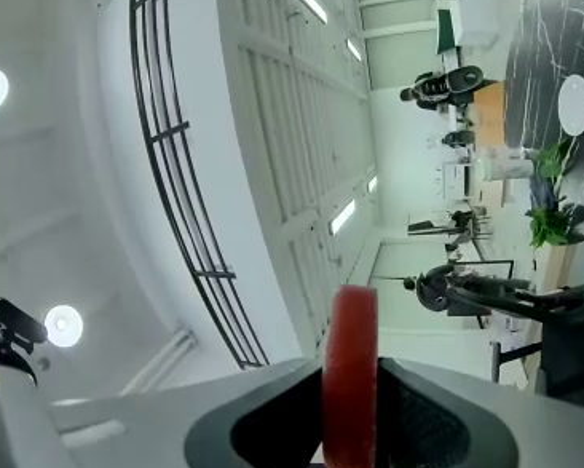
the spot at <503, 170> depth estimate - 2.0 ft
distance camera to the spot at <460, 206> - 18.6 ft
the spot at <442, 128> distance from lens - 17.6 ft
